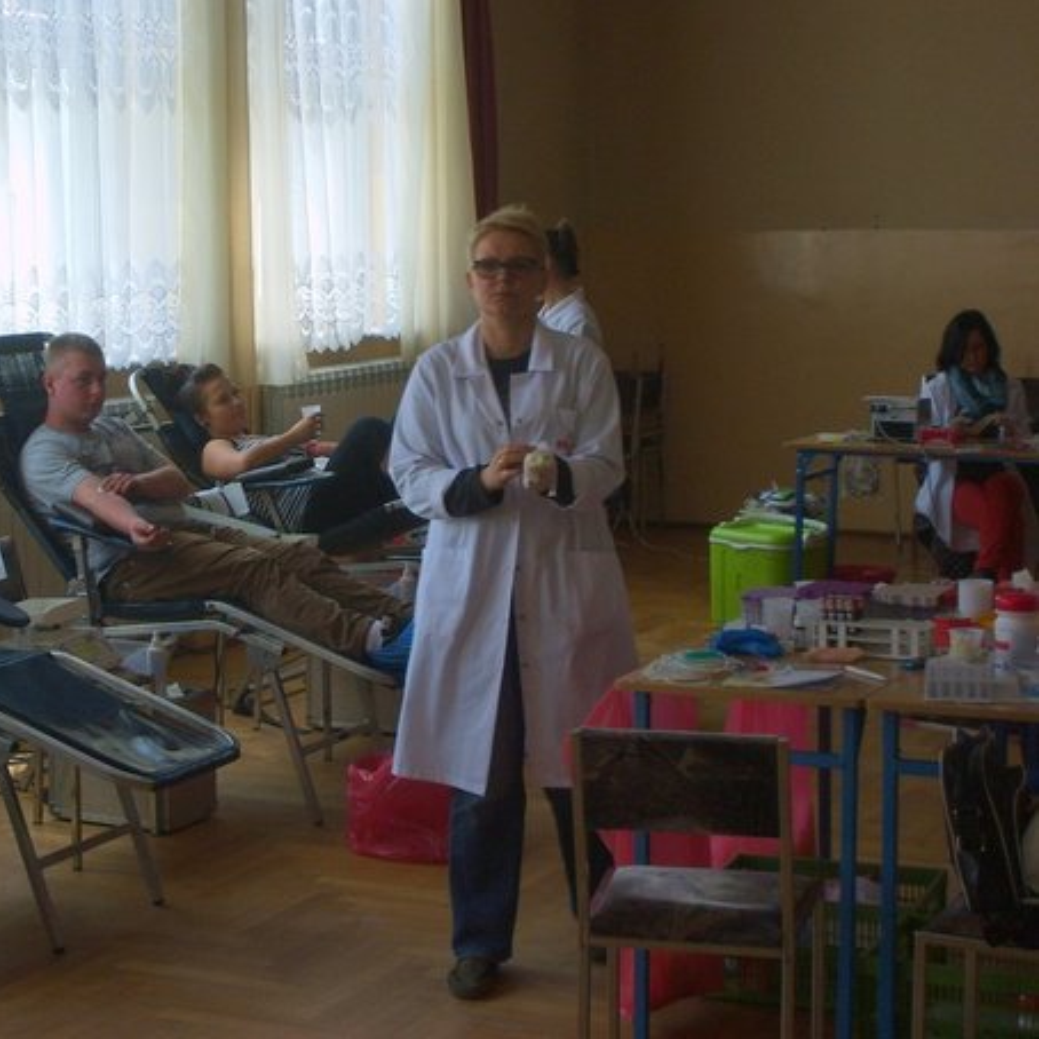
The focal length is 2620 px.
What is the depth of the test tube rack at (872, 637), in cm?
556.0
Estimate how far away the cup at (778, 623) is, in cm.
569.5
